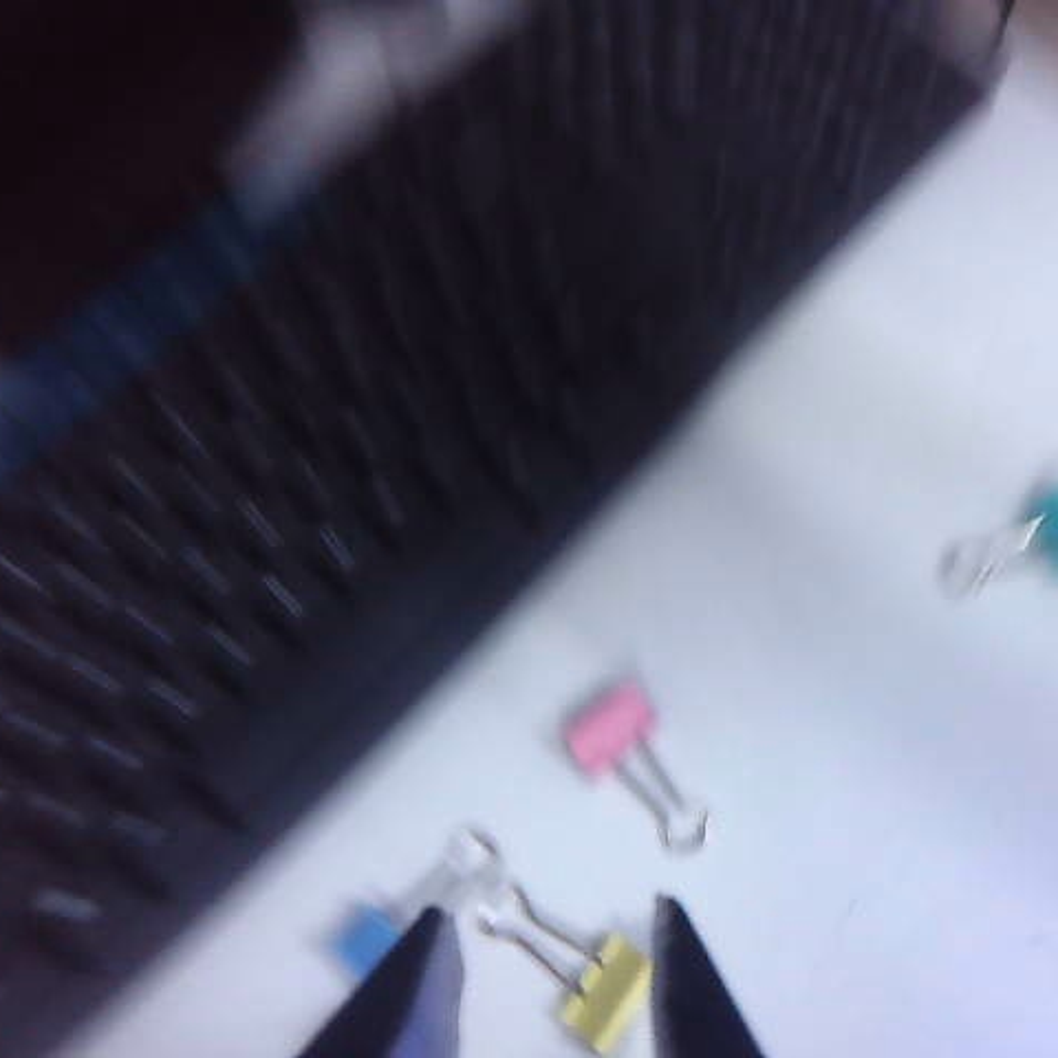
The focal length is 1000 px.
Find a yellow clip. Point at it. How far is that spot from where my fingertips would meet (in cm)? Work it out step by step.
Where the fingertips would meet: pixel (557, 932), depth ≈ 9.5 cm
Yellow clip: pixel (616, 986), depth ≈ 26.5 cm
Forward = object depth − fingertip depth = 26.5 − 9.5 = 17.0 cm
Right of the fingertips ≈ -0.1 cm
Down from the fingertips ≈ 8.2 cm
Straight-line distance = √(forward² + right² + down²) = √(17.0² + (-0.1)² + 8.2²) = 18.9 cm
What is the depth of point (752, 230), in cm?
32.0
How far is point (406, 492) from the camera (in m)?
0.281
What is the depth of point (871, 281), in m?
0.342
